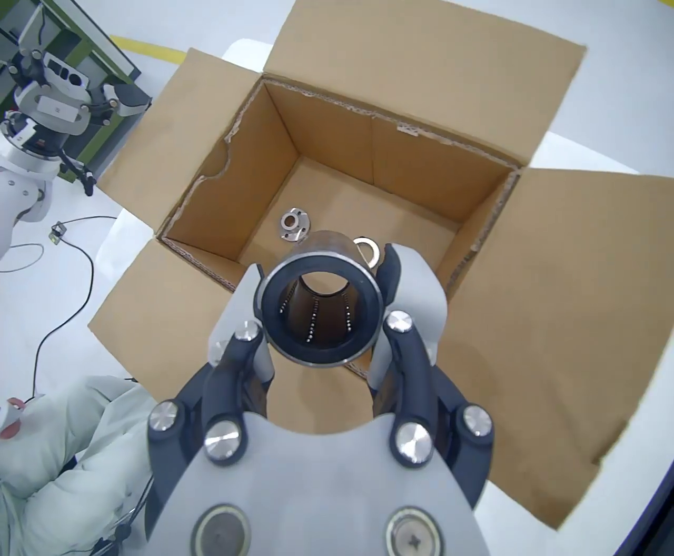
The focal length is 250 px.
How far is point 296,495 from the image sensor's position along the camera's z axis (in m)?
0.048

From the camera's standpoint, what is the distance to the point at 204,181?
0.974ft

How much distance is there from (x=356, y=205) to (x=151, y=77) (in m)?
1.935

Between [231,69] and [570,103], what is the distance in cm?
146.1

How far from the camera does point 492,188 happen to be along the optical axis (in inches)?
10.00

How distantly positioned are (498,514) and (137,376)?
47.1 cm

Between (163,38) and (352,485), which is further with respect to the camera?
(163,38)

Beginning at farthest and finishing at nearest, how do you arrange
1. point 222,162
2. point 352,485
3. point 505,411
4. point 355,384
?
point 222,162, point 355,384, point 505,411, point 352,485

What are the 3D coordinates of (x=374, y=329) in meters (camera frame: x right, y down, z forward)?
(0.018, 0.023, 0.093)

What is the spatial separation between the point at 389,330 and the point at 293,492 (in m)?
0.049

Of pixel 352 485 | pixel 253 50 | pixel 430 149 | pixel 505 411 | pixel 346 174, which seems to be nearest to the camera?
pixel 352 485

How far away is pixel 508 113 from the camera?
21.1 cm

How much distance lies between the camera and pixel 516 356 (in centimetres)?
16.8

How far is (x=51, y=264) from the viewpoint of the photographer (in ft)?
4.411

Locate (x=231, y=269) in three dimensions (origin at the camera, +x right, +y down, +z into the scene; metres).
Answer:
(-0.128, 0.003, 0.341)

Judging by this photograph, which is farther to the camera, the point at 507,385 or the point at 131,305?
the point at 131,305

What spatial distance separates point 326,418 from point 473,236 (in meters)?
0.213

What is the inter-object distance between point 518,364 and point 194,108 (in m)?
0.424

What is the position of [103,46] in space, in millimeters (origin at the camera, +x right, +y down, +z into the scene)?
(-1189, -1197, 1203)

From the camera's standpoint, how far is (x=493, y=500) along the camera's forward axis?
0.975 ft

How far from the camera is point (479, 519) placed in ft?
0.972

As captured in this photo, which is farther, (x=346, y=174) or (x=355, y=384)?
(x=346, y=174)

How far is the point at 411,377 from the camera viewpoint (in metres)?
0.068
